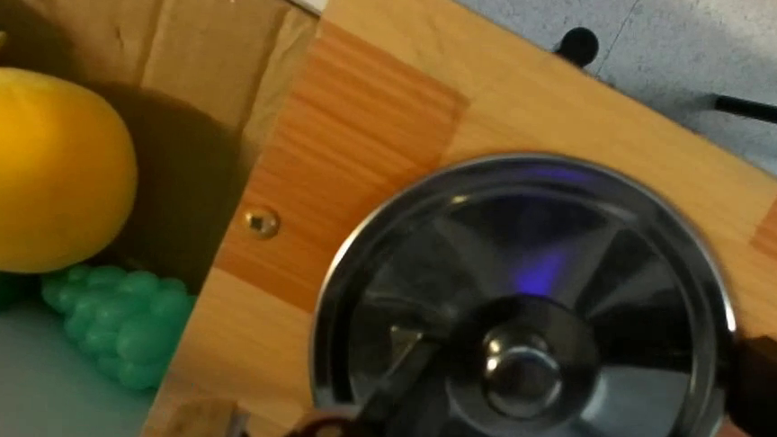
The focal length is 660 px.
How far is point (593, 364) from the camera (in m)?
0.154
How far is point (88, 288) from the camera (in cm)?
24.0
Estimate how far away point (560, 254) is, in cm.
15.0
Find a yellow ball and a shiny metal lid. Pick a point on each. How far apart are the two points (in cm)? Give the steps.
Yellow ball: pixel (22, 168), depth ~ 20.2 cm
Shiny metal lid: pixel (524, 334), depth ~ 15.0 cm
Offset in the image plane ~ 15.7 cm
Depth offset = 20.2 - 15.0 = 5.2 cm
Straight-line distance = sqrt(offset in the image plane**2 + depth offset**2) = sqrt(15.7**2 + 5.2**2) = 16.5 cm
